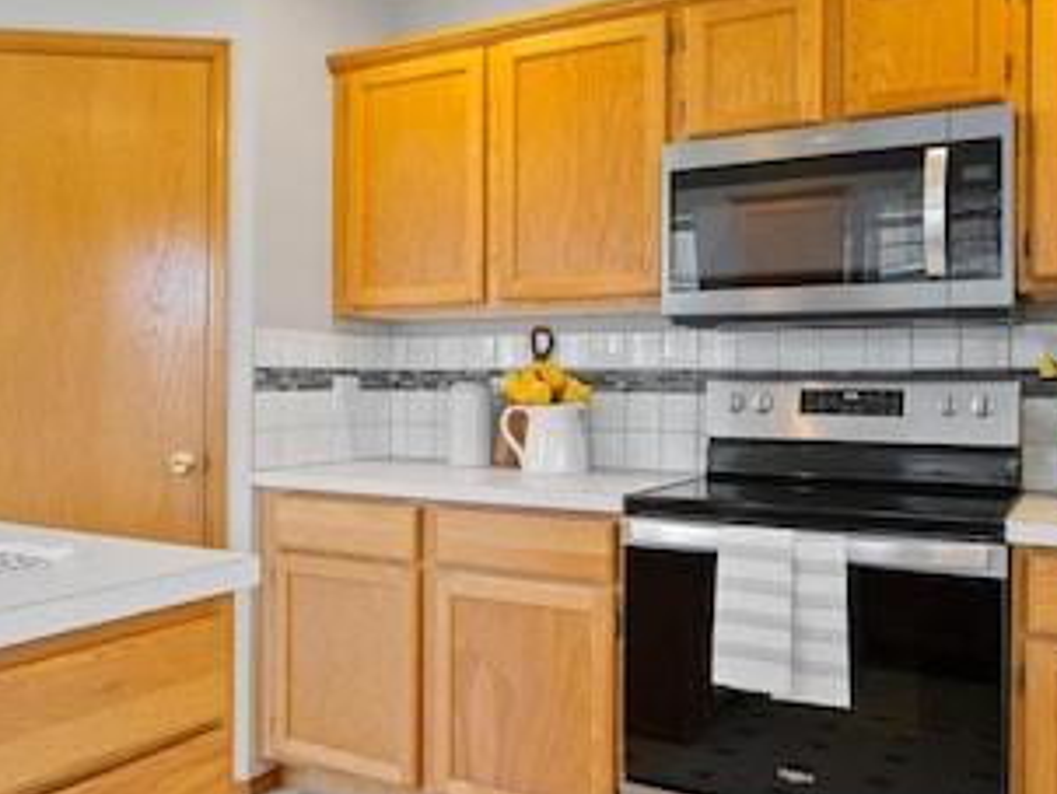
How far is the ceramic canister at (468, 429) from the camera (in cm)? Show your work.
Edges: (471, 380), (471, 468)
True span: about 26.2 cm
Span in the image = 468 - 380 = 88 px
Focal length: about 1010 px
Distance from the camera = focal length * true span / span in the image = 1010 * 26.2 / 88 = 300.7 cm
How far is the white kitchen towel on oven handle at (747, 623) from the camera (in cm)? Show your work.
Edges: (752, 530), (751, 693)
True span: about 33.2 cm
Span in the image = sqrt((752 - 751)^2 + (693 - 530)^2) = 163 px
Distance from the camera = focal length * true span / span in the image = 1010 * 33.2 / 163 = 205.7 cm
